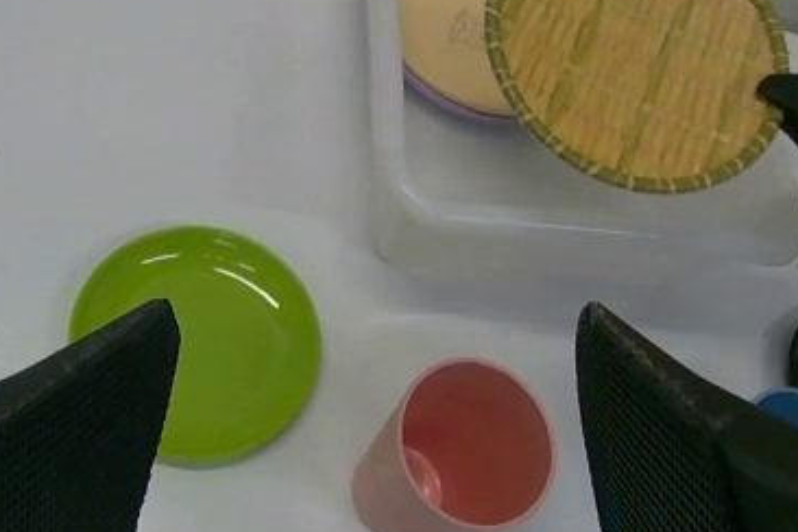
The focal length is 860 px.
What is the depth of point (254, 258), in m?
0.563
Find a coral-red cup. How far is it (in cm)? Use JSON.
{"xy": [461, 461], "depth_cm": 51.8}
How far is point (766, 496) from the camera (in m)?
0.071
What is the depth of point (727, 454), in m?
0.083
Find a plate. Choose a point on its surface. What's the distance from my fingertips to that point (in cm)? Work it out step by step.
Where the fingertips would meet: pixel (370, 315), depth ≈ 14.9 cm
Plate: pixel (247, 321), depth ≈ 54.7 cm
Ahead = object depth − fingertip depth = 54.7 − 14.9 = 39.8 cm
Right of the fingertips ≈ -9.5 cm
Down from the fingertips ≈ 4.9 cm
Distance = √(ahead² + right² + down²) = √(39.8² + (-9.5)² + 4.9²) = 41.2 cm
